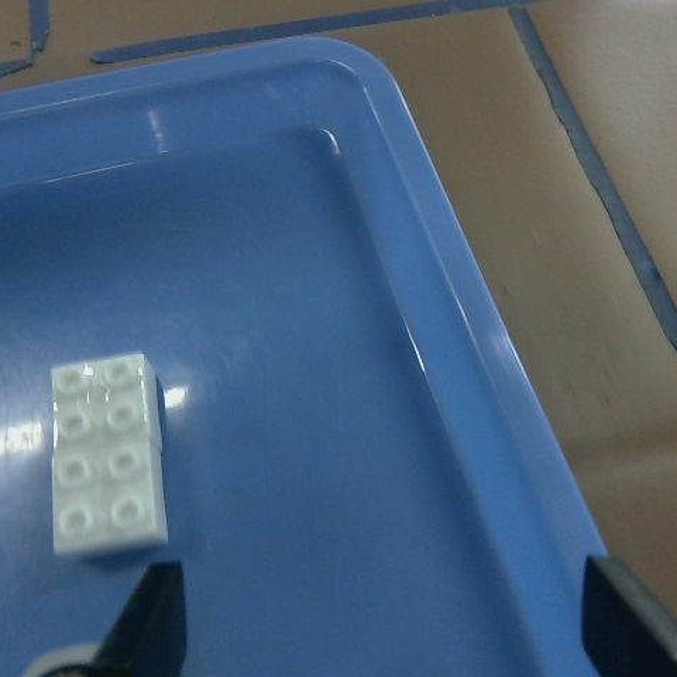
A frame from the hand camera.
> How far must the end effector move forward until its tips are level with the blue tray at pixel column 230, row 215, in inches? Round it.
Approximately 5in.
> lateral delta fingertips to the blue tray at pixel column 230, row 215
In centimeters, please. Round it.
6cm to the left to line up with the blue tray at pixel column 230, row 215.
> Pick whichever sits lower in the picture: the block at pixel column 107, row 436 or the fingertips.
The fingertips are lower in the picture.
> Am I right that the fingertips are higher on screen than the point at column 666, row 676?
Yes.
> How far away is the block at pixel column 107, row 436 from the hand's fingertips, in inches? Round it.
I'd put it at 4in.
